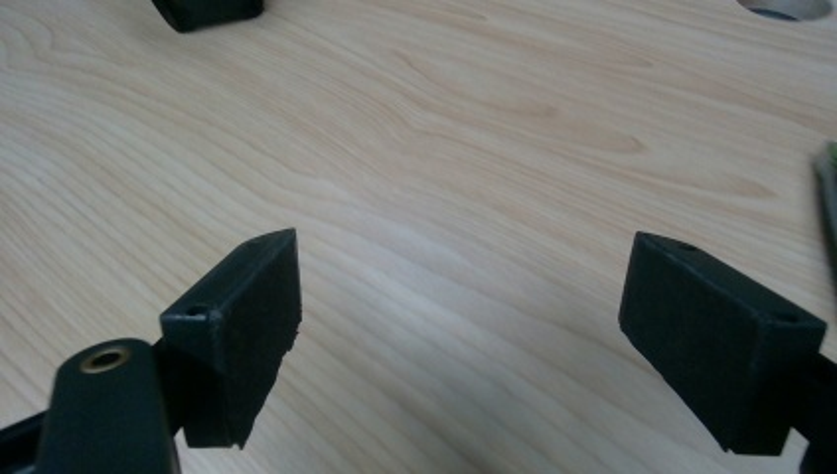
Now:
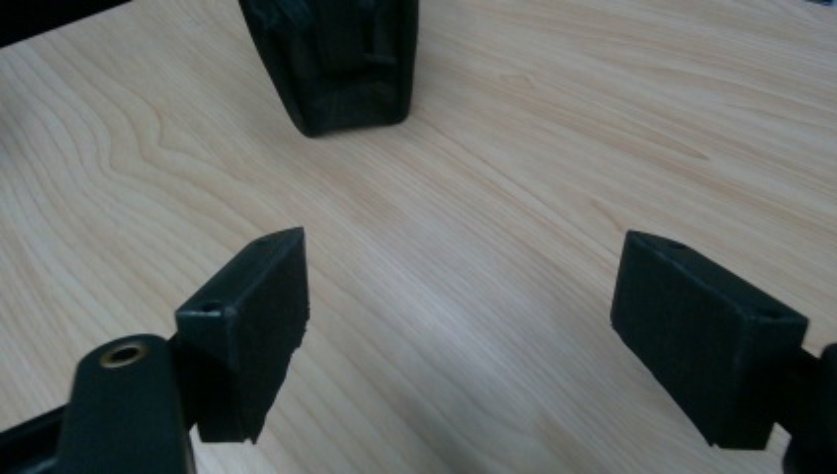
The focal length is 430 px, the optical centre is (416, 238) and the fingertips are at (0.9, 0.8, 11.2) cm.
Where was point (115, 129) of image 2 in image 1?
[10, 41]
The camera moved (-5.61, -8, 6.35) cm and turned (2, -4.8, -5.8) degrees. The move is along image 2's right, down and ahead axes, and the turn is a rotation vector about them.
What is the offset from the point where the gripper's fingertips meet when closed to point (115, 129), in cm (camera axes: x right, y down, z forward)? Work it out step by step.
Same point in image 1: (10, 41)
Lens distortion: small
Corrected for the turn = (10, 41) rotated by (-2, 4.8, 5.8) degrees = (98, 37)
Shift in y = 37 - 129 = -92 px
Pixels from centre = 37 - 238 = -201 px
Depth = (focal length * move down - pixels from centre * move ahead) / shift = (430 * (-8) - (-201) * 6.35) / (-92) = (-3440 - (-1276.35)) / (-92) = -2163.65 / (-92) = 23.5 cm
Right of the camera ≈ -16.7 cm
Down from the camera ≈ -6.0 cm
Offset = (right, down, depth) - fingertips = (-16.7, -6.0, 23.5) - (0.9, 0.8, 11.2) = (-17.6, -6.8, 12.3) cm
Between the fingers? no
